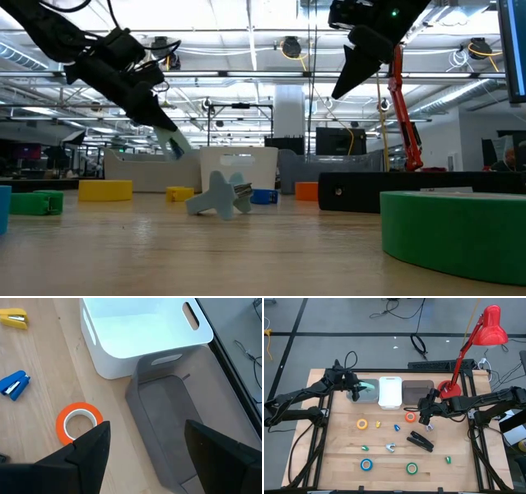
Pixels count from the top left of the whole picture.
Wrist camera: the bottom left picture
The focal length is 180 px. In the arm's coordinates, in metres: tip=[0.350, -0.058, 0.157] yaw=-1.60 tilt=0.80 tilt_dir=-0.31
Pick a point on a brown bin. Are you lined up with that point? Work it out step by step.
Brown bin: at (174, 420)
Spot straight below the gripper: (105, 452)
Error right in the image ~ 0.116 m
Error up in the image ~ 0.056 m
Image right, in the arm's axes = (cos(yaw), sin(yaw)) = (cos(-1.60), sin(-1.60)) = (-0.029, -1.000)
Image up, in the arm's axes = (-sin(yaw), cos(yaw)) = (1.000, -0.029)
Move = error right * image right + error up * image up = 0.116 * (-0.029, -1.000) + 0.056 * (1.000, -0.029) = (0.053, -0.118) m
New position = tip + move = (0.350, -0.058) + (0.053, -0.118) = (0.403, -0.176) m
Distance to move = sqrt(0.053**2 + (-0.118)**2) = 0.129 m
Lined up (within 0.02 m)? 0.129 >= 0.02, so no
